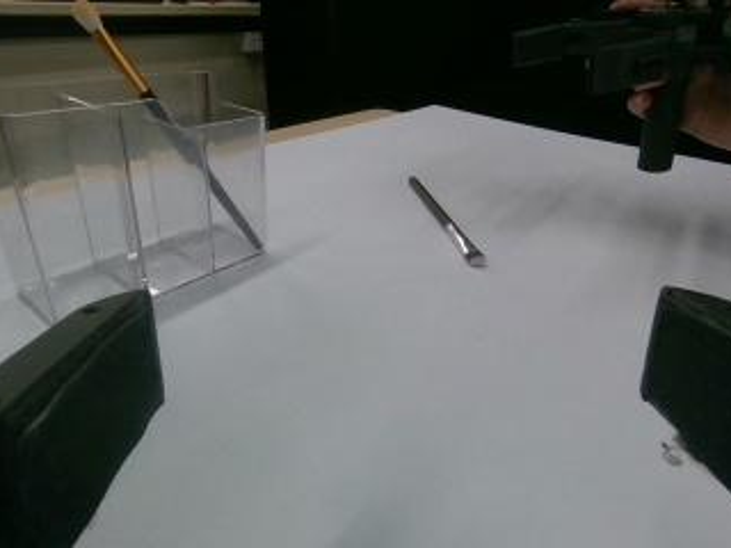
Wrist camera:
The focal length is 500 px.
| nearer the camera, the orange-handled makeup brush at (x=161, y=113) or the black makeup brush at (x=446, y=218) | orange-handled makeup brush |
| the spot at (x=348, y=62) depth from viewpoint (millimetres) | 1617 |
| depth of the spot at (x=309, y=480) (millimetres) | 172 |
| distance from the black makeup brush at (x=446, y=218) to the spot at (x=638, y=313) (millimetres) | 143 |
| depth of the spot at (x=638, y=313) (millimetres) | 284 |
